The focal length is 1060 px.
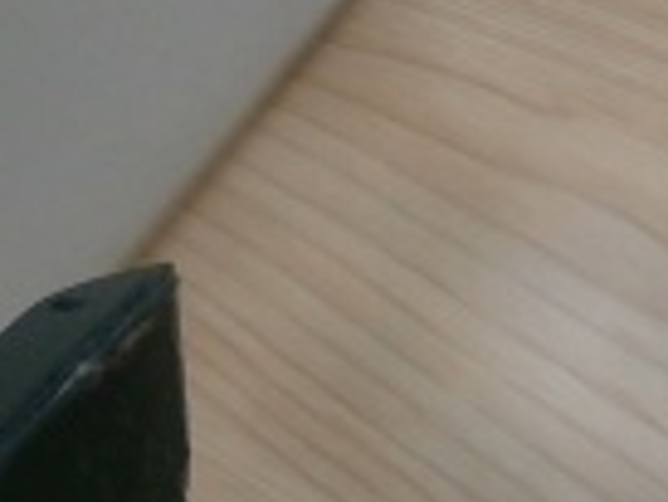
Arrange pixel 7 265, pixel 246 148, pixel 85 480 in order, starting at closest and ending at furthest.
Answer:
pixel 85 480, pixel 7 265, pixel 246 148

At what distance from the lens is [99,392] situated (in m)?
0.084

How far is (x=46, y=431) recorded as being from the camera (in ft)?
0.251

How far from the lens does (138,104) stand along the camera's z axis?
191 mm

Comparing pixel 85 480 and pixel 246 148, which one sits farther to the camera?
pixel 246 148

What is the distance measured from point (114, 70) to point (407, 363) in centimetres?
6.9

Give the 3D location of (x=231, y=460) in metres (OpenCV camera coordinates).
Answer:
(-0.016, 0.035, 0.177)

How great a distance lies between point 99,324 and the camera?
90 mm

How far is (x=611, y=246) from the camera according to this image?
178mm

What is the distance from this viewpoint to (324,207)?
0.664 ft

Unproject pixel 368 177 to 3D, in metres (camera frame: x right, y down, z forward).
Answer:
(0.007, -0.014, 0.203)

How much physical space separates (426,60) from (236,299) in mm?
63

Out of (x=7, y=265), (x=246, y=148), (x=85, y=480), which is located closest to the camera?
(x=85, y=480)

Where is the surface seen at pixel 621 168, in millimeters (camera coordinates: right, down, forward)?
(52, -15, 187)

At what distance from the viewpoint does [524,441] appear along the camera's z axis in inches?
6.41

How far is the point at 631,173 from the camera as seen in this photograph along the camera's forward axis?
0.186 m

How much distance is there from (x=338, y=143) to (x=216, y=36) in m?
0.031

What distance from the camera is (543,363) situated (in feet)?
0.556

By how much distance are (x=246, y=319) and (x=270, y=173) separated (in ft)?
0.110

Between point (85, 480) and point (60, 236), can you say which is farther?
point (60, 236)

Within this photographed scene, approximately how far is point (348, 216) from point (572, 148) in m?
0.044

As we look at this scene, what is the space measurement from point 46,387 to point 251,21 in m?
0.137
